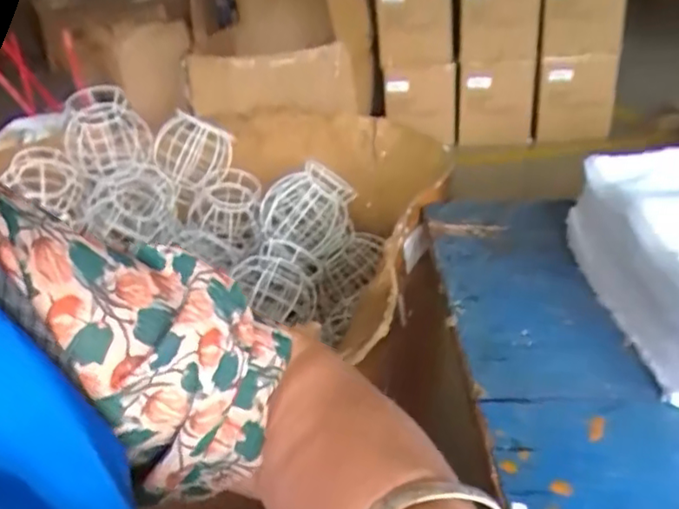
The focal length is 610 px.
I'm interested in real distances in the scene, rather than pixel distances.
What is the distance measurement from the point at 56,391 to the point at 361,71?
108.55 inches

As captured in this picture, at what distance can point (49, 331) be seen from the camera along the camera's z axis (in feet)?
0.698

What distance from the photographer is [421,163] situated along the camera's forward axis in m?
0.972

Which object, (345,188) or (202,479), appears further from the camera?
(345,188)

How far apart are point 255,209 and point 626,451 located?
2.589 feet

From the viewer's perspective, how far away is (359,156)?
3.805 ft

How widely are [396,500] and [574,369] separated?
0.304 m

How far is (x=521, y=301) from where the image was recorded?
55.2cm

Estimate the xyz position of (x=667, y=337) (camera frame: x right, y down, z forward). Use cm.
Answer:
(22.7, 5.8, 42.2)

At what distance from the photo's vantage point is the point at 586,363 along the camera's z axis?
45.9 centimetres

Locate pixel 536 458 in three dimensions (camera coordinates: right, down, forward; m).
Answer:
(0.125, 0.129, 0.385)

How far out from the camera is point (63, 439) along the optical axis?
0.202 m

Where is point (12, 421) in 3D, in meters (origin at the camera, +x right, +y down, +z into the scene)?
(-0.102, 0.052, 0.190)

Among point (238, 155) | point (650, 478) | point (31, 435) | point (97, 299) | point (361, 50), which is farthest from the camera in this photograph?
point (361, 50)

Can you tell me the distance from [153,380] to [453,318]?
33.2cm

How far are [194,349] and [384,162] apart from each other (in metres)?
0.883

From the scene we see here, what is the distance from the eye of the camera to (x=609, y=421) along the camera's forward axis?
16.47 inches

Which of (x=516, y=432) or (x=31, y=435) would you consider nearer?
(x=31, y=435)

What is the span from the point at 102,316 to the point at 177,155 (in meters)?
0.924

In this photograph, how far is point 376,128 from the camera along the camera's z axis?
41.52 inches

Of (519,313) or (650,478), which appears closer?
(650,478)

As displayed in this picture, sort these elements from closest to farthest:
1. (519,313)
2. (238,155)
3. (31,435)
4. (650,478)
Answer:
(31,435), (650,478), (519,313), (238,155)

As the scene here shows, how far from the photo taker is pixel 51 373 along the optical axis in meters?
0.203
